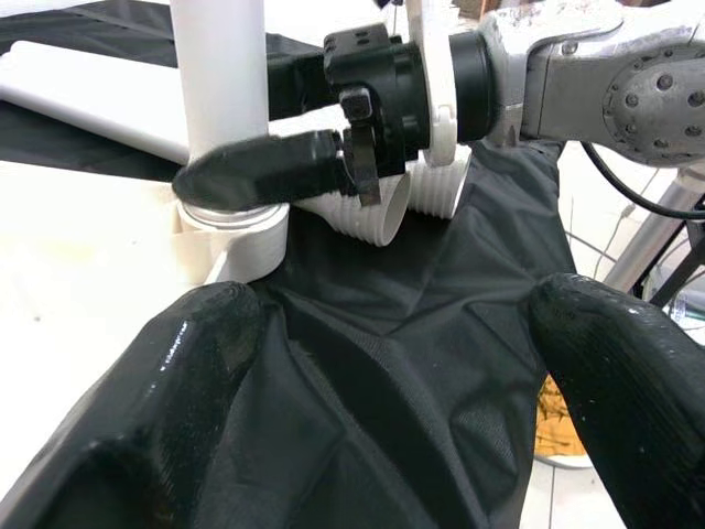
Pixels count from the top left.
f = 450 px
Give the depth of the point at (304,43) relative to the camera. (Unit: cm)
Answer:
~52.4 centimetres
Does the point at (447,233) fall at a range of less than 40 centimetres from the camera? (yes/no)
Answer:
Yes
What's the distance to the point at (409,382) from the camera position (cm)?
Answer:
~18.2 centimetres
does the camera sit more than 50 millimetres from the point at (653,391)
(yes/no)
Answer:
Yes
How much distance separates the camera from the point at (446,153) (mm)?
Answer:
~180 millimetres
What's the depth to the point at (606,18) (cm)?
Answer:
~17.5 centimetres
